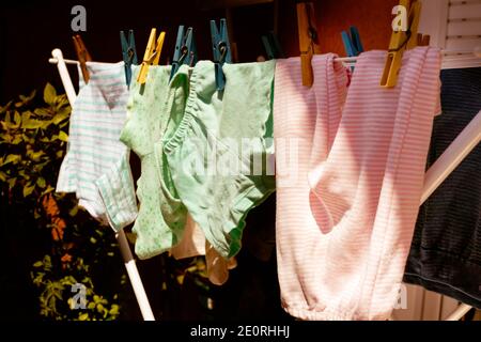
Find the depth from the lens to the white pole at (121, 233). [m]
roughly 1.111 meters
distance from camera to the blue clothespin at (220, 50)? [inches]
roughly 33.9 inches
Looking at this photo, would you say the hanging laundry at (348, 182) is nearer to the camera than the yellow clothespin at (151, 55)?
yep
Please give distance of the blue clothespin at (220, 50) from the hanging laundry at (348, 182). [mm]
roughly 207 millimeters
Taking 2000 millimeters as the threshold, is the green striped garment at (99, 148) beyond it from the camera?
nope
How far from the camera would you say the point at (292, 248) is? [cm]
roughly 80.6 centimeters
